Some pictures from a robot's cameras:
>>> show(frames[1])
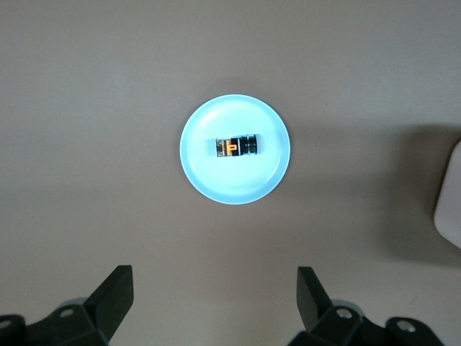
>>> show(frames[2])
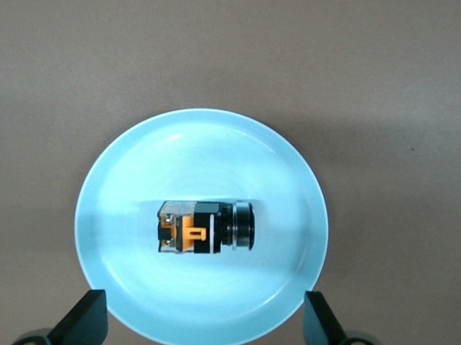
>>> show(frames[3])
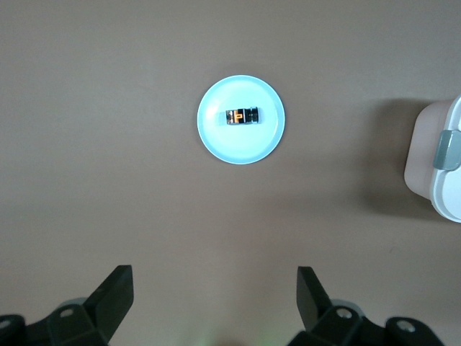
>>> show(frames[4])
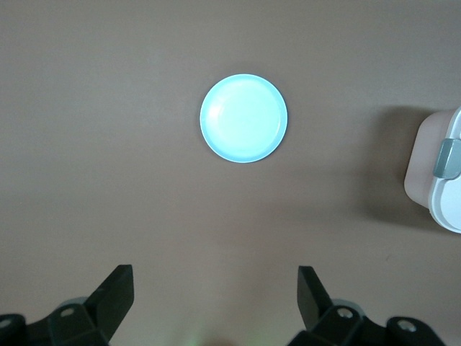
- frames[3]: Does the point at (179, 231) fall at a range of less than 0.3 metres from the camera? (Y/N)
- N.
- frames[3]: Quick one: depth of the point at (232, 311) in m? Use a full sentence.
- The distance between the lens and the point at (232, 311) is 0.686 metres.
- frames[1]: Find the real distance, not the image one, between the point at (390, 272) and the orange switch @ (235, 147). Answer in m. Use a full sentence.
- From the point at (390, 272) to the orange switch @ (235, 147) it is 0.385 metres.
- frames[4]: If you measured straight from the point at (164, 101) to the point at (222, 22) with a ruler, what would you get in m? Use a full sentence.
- The vector from the point at (164, 101) to the point at (222, 22) has a length of 0.207 metres.
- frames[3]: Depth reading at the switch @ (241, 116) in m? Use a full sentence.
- From the look of it, the switch @ (241, 116) is 0.569 metres from the camera.
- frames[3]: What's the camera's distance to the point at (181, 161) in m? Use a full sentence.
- Measured from the camera, the point at (181, 161) is 0.628 metres away.
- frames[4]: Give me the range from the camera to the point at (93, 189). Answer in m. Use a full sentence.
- The camera is separated from the point at (93, 189) by 0.655 metres.
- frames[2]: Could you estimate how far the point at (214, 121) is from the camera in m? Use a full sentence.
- The estimated depth of the point at (214, 121) from the camera is 0.240 metres.
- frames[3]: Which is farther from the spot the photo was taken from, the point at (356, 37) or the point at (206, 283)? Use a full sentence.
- Measured from the camera, the farther of the point at (356, 37) and the point at (206, 283) is the point at (206, 283).
